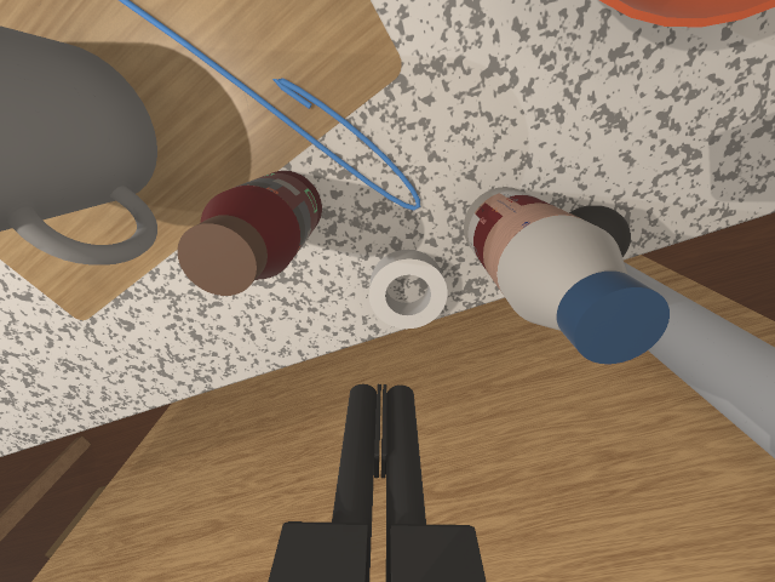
**How much farther forward along the gripper's axis is the bottle seen at (250, 233) than the fingertips, in mm?**
For the fingertips to be even with the bottle seen at (250, 233), the arm must advance 30 mm.

**Along the tool's up/down axis, how far is the bottle seen at (564, 275) from the gripper's pointing line, in mm?**
The TCP, moving up or down in the tool frame to center on the bottle seen at (564, 275), needs to go 44 mm up.

**The roll of tape seen at (412, 309): how far in front of the fingers, along the direction the hand points, in mm?**
The remaining forward travel before the fingers are even with the roll of tape seen at (412, 309) is 113 mm.

